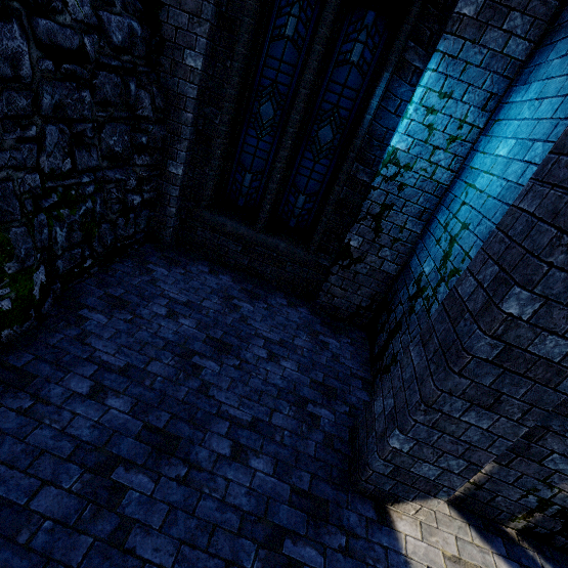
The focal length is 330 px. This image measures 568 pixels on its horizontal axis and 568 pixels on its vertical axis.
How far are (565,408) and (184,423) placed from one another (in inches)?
131

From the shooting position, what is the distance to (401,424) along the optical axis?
2765 mm

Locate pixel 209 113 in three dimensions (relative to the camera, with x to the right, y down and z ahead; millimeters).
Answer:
(-1153, -2618, 5083)

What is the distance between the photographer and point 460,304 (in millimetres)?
2670

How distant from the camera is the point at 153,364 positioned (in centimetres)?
364

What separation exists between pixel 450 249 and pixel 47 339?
469cm

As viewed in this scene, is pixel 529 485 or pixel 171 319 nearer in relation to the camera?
pixel 529 485

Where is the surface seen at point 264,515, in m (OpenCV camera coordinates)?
(-0.17, 1.97, 2.72)

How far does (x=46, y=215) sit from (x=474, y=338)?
4232 millimetres

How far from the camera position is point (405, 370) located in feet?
10.2

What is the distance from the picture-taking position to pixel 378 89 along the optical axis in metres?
4.46

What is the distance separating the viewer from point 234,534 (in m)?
2.53

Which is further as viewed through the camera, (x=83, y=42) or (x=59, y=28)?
(x=83, y=42)

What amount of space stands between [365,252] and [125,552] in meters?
4.55

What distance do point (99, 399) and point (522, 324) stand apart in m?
3.55

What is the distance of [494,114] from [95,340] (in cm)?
567

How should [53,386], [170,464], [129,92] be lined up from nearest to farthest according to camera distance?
[170,464], [53,386], [129,92]

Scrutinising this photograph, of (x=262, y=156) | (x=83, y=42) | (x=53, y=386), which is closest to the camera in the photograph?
(x=53, y=386)

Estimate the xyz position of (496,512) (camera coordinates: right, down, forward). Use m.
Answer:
(2.19, 2.36, 3.36)

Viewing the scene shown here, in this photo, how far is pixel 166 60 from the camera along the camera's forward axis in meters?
4.63

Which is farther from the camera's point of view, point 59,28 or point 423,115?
point 423,115

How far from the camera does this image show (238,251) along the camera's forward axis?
5975 mm

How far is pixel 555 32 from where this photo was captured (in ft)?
12.3
